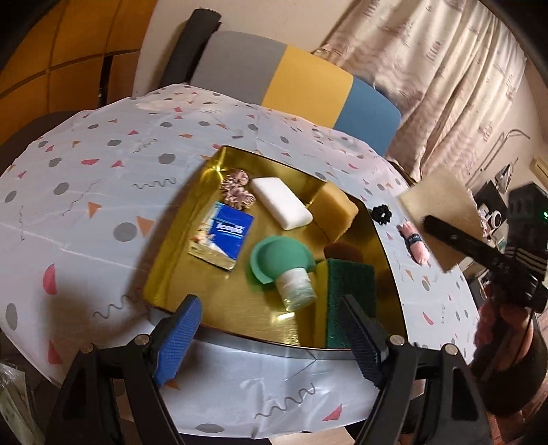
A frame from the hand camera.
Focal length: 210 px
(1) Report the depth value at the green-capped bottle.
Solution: Approximately 217 mm
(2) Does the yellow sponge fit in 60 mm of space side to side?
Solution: No
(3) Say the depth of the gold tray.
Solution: Approximately 205 mm
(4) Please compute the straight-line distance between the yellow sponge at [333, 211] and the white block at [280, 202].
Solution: Approximately 85 mm
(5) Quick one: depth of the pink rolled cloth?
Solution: Approximately 454 mm
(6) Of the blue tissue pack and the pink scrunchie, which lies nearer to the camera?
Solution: The blue tissue pack
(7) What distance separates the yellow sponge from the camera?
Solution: Approximately 315 mm
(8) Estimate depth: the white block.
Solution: Approximately 302 mm
